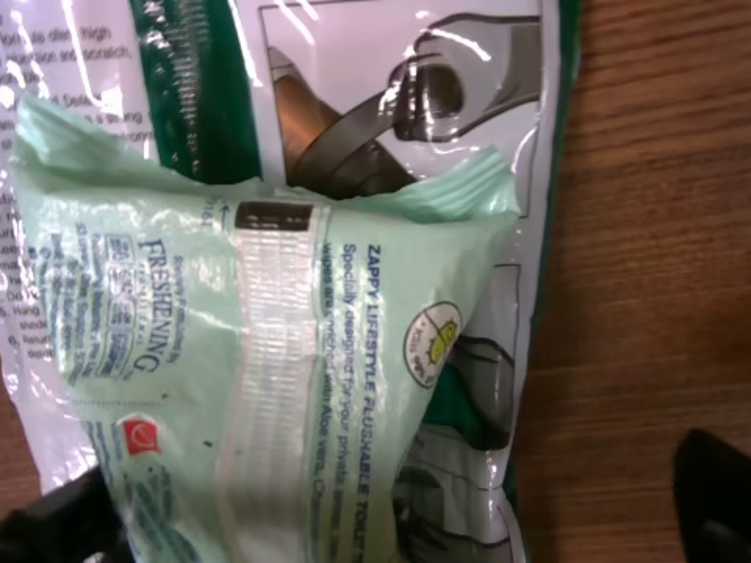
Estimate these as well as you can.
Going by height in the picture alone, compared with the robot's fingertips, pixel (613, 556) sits lower.
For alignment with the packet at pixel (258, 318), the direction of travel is left.
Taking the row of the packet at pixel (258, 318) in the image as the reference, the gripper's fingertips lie below it.
